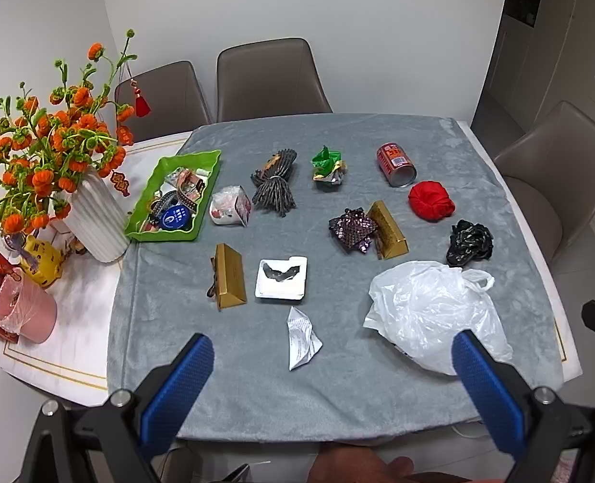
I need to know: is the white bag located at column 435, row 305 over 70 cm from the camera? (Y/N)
N

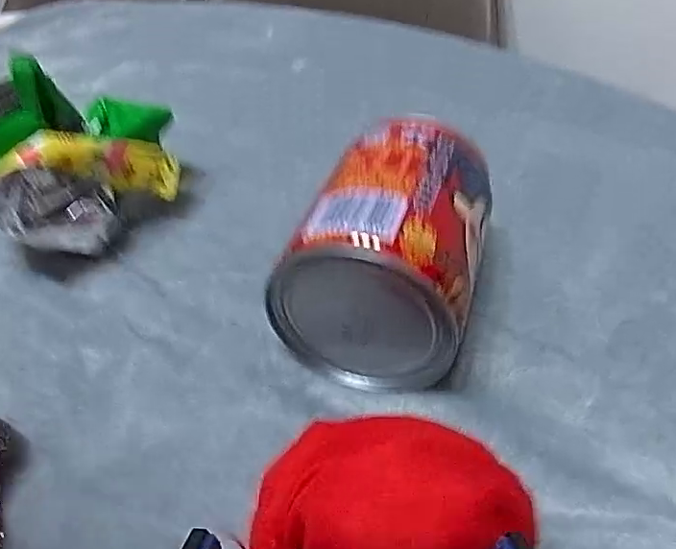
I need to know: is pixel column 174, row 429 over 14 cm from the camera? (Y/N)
Y

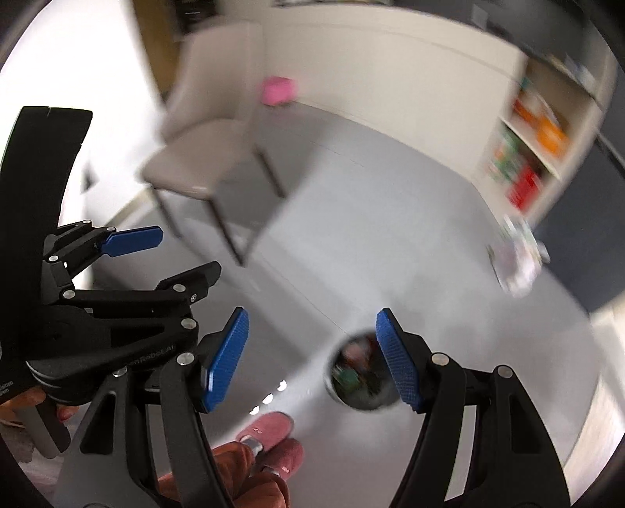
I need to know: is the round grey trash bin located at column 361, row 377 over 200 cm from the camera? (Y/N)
N

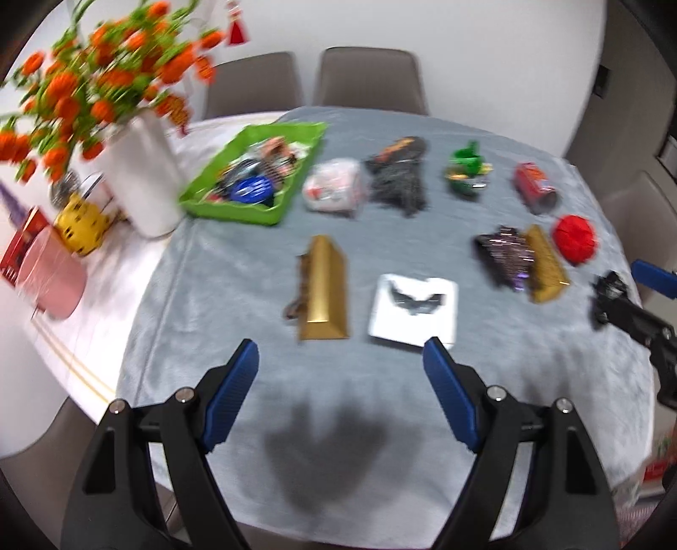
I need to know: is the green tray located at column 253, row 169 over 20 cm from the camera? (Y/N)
Y

